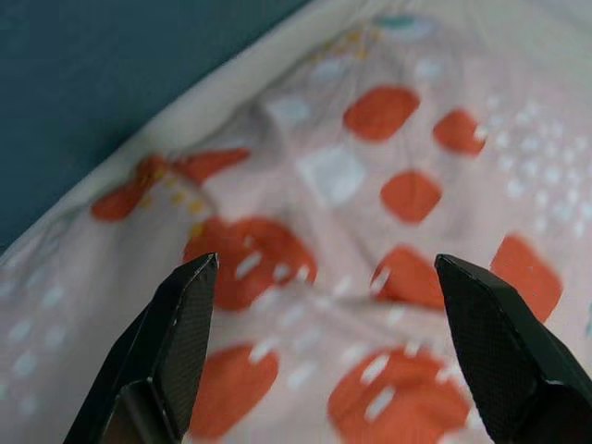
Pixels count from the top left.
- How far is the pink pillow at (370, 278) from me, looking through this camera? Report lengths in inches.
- 7.4 in
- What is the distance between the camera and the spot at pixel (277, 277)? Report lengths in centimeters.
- 17.8 cm
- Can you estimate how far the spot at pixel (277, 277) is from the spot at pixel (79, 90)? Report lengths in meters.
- 0.259 m
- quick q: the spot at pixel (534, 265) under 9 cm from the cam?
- no
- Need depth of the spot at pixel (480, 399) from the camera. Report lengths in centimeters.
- 8.5 cm
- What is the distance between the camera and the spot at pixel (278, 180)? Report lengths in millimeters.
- 215 mm
